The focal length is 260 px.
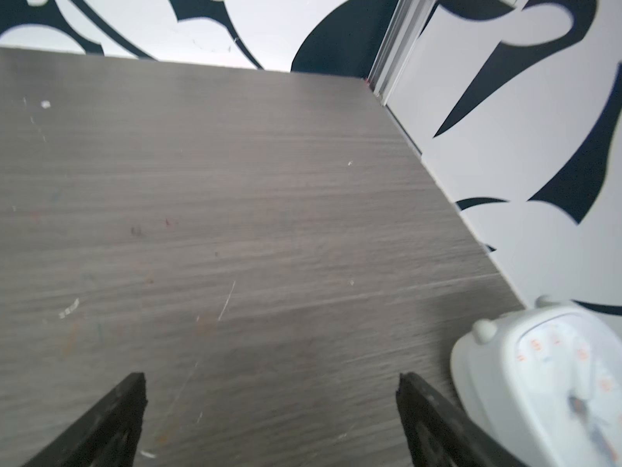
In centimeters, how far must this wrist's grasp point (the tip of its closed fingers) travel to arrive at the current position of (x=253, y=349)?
7.1

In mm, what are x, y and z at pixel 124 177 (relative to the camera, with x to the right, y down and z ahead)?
(-160, -45, 204)

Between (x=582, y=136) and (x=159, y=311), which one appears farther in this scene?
(x=582, y=136)

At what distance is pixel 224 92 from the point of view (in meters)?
0.321

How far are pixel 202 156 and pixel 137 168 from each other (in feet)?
0.194

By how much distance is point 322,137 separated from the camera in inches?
12.48

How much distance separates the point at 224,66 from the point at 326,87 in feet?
0.488

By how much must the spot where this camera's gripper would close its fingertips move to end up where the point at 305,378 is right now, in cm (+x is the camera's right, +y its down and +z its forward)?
(1.1, 3.1, 6.5)

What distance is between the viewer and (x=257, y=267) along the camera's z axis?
0.192 meters

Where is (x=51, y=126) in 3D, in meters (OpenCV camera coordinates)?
(-0.243, -0.095, 0.213)

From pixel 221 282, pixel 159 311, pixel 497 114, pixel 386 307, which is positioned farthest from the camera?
pixel 497 114

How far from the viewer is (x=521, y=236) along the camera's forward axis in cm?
31.1

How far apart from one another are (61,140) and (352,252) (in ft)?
0.906

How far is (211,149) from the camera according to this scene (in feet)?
0.833

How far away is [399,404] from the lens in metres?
0.101

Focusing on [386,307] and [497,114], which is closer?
[386,307]

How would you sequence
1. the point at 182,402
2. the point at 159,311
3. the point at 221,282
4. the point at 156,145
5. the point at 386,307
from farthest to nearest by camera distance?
1. the point at 156,145
2. the point at 386,307
3. the point at 221,282
4. the point at 159,311
5. the point at 182,402

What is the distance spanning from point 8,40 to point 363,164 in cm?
45.6

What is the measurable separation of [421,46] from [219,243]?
1.360ft

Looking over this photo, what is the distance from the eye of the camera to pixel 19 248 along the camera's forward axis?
0.484 ft

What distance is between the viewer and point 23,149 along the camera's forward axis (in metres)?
0.190

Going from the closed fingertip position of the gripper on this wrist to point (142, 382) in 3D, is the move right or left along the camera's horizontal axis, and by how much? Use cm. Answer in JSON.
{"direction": "left", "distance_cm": 4.5}

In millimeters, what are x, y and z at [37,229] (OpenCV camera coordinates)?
(-192, -3, 158)

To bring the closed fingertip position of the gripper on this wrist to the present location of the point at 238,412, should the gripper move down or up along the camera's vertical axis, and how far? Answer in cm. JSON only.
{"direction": "down", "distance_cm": 4.0}

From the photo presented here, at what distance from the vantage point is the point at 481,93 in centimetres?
33.9

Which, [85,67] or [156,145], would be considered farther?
[85,67]

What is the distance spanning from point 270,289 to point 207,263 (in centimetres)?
4.9
